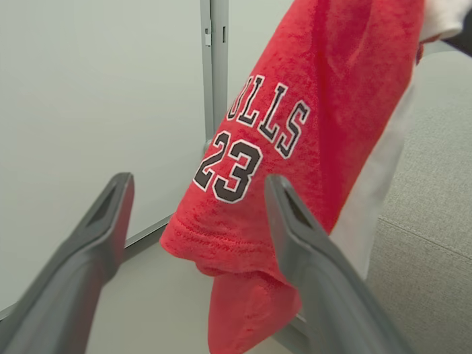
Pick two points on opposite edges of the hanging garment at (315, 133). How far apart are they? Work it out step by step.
True size ≈ 7.7 cm
Edge pixels: (239, 94), (393, 174)
Size in pixels = √((393 − 239)² + (174 − 94)²) = 174 px
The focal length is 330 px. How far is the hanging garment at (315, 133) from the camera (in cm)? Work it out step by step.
Depth = focal length × true size ÷ size in pixels = 330 × 7.7 ÷ 174 = 14.6 cm
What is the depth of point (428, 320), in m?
0.362
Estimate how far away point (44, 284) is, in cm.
6.6
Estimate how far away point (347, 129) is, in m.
0.140
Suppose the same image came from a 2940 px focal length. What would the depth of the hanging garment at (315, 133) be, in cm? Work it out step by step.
Depth = focal length × true size ÷ size in pixels = 2940 × 7.7 ÷ 174 = 130.1 cm
